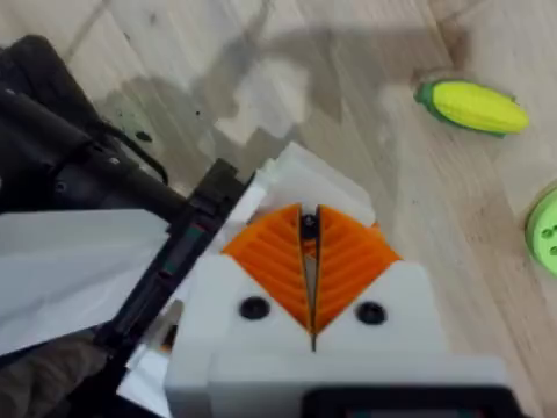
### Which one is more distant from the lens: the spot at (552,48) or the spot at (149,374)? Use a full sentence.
Of the spot at (552,48) and the spot at (149,374), the camera is farther from the spot at (552,48).

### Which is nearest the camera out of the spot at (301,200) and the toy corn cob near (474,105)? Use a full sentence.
Between the spot at (301,200) and the toy corn cob near (474,105), the lens is nearest to the spot at (301,200).

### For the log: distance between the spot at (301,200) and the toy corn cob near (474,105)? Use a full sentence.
The vector from the spot at (301,200) to the toy corn cob near (474,105) has a length of 0.203 metres.

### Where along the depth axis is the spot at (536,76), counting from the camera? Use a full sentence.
The estimated depth of the spot at (536,76) from the camera is 0.336 metres.

